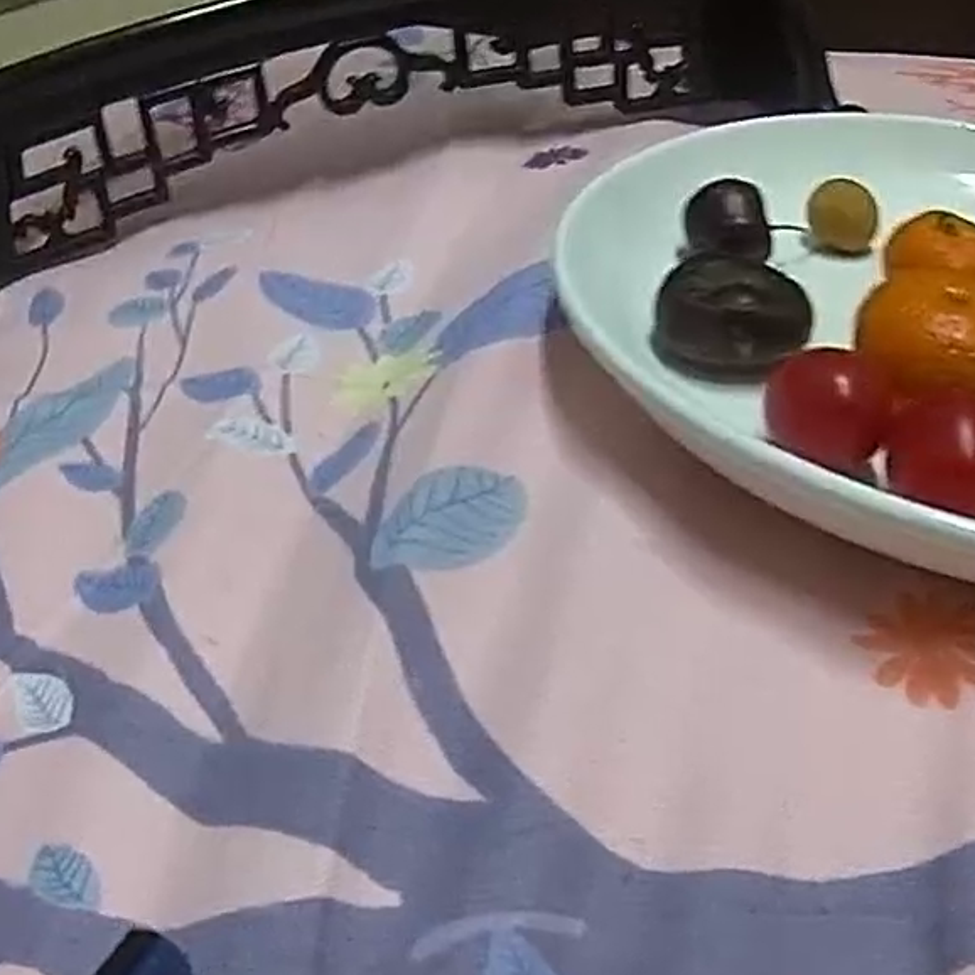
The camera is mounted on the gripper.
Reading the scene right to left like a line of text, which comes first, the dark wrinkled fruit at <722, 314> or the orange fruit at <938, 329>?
the orange fruit
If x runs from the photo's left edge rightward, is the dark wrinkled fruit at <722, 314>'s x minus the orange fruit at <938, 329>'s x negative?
yes
